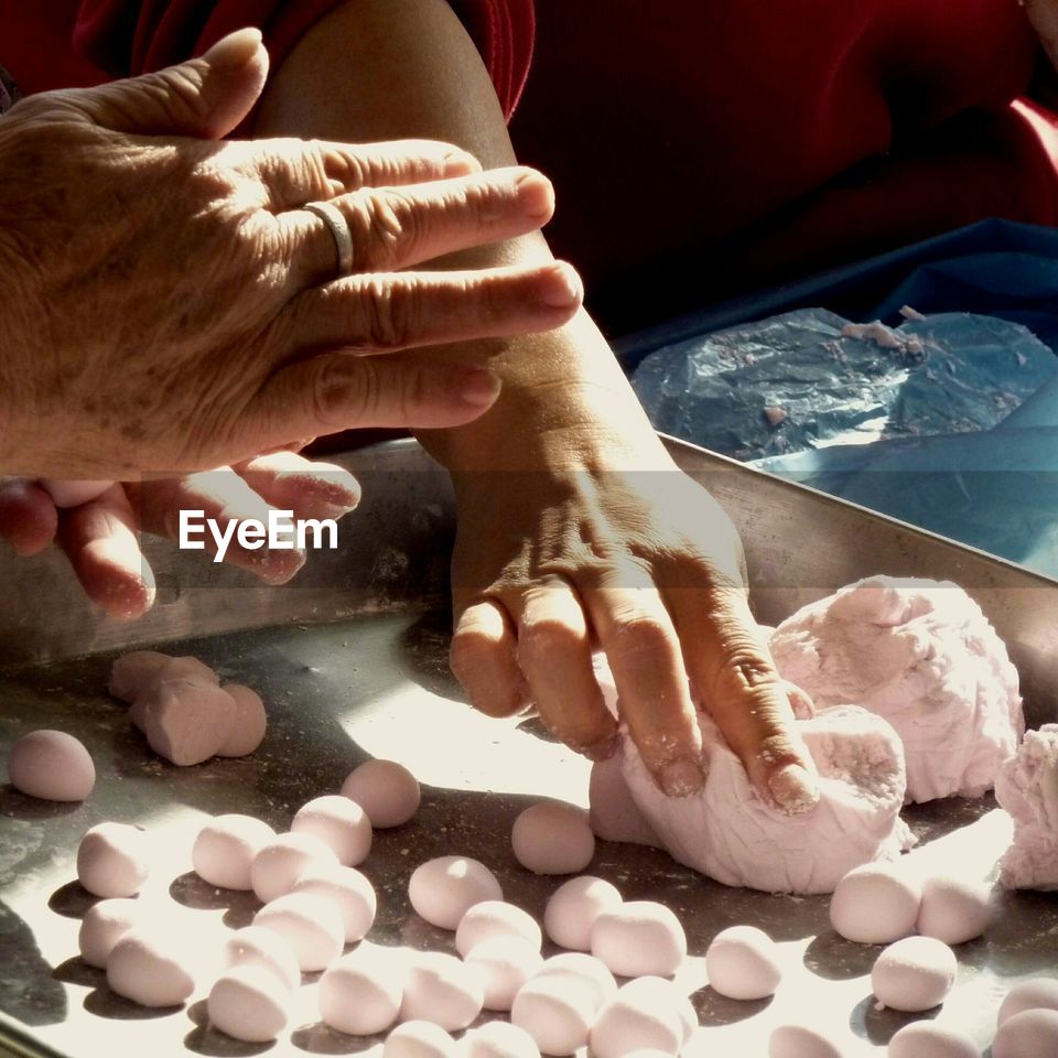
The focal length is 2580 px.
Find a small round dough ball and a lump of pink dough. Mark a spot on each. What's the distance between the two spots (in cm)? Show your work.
Small round dough ball: pixel (639, 940), depth: about 70.6 cm
Lump of pink dough: pixel (776, 834), depth: about 74.1 cm
Gap across the image: about 5.0 cm
Depth gap = 74.1 - 70.6 = 3.5 cm
Distance = sqrt(gap across the image^2 + depth gap^2) = sqrt(5.0^2 + 3.5^2) = 6.1 cm
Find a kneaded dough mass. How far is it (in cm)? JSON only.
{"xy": [913, 676], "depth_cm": 80.0}
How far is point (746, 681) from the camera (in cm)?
75.4
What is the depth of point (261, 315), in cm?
68.0
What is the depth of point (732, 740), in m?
0.75
